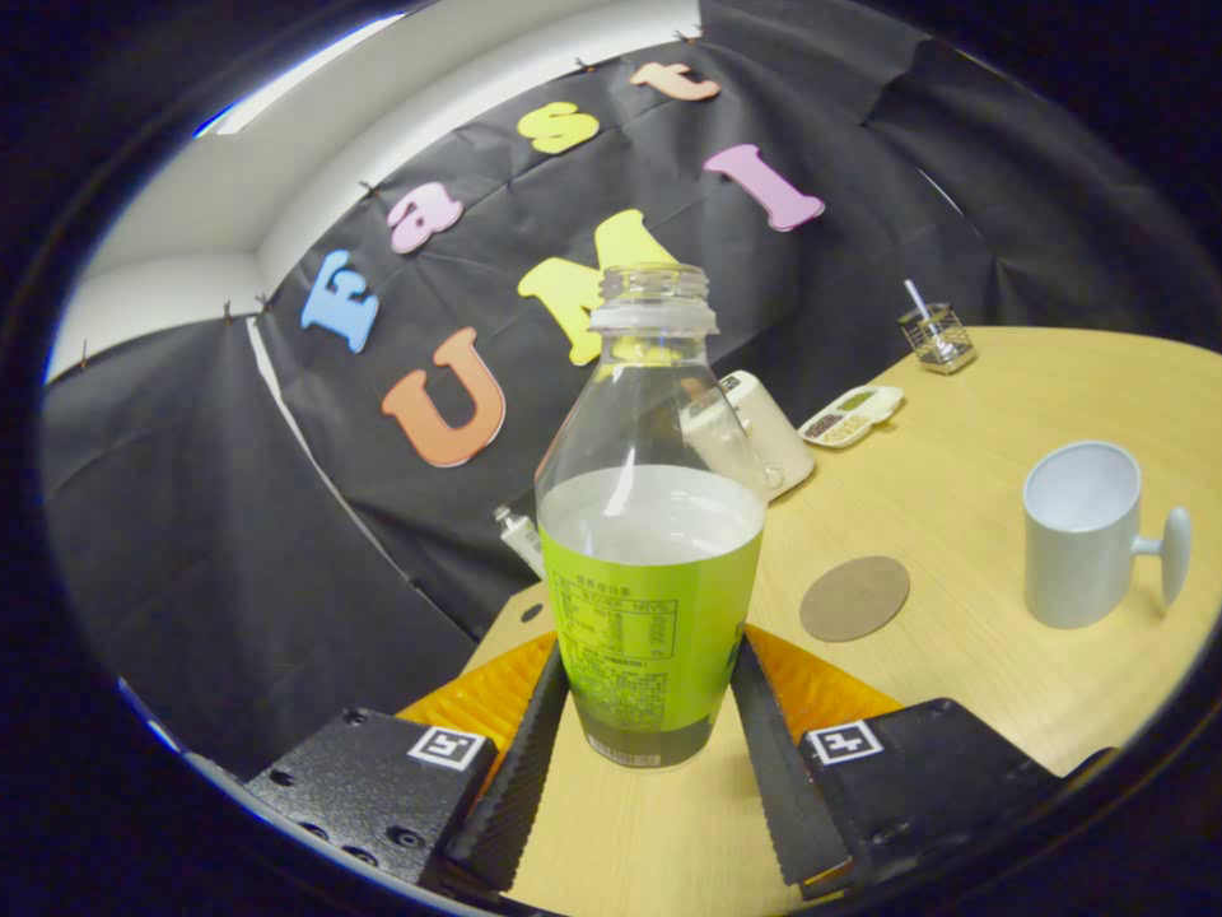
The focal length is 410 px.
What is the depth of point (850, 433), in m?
0.542
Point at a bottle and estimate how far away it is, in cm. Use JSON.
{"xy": [648, 492], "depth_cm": 9.2}
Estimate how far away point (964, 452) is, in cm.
36.0
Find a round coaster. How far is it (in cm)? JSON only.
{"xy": [852, 603], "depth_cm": 29.4}
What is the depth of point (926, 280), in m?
0.692
